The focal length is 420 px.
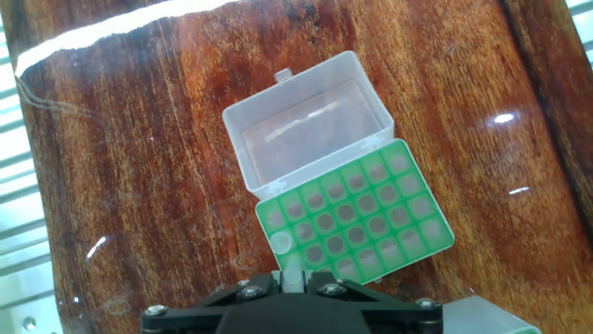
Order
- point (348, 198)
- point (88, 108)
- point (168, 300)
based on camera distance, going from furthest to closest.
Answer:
point (88, 108)
point (168, 300)
point (348, 198)

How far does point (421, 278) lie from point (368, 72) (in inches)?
8.66

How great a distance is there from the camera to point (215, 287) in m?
0.44

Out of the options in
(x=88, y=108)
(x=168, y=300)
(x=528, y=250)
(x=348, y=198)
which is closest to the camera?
(x=348, y=198)

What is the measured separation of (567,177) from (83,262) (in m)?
0.51

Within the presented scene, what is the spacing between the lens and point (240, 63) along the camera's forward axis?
464mm

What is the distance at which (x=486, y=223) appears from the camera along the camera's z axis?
42.3 centimetres

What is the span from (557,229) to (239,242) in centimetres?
32.0

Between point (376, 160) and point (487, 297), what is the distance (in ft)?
0.80

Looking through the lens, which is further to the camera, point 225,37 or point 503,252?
point 225,37

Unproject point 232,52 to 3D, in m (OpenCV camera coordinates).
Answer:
(-0.074, -0.123, 0.466)

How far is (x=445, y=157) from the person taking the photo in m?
0.43

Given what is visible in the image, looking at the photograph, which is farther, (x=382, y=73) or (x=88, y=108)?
(x=88, y=108)

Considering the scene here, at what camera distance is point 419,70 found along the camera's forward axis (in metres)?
0.44

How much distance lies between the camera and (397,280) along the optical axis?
42.6 centimetres

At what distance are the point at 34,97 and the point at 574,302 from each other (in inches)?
24.18

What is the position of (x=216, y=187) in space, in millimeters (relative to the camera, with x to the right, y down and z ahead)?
(-90, 27, 453)

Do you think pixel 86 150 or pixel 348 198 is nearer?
pixel 348 198

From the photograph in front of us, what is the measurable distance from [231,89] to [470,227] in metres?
0.29

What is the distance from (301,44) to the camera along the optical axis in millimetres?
458

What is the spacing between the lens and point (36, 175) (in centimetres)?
47.6

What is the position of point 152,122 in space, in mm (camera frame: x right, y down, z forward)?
(-164, -46, 468)

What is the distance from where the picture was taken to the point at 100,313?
45.2 cm
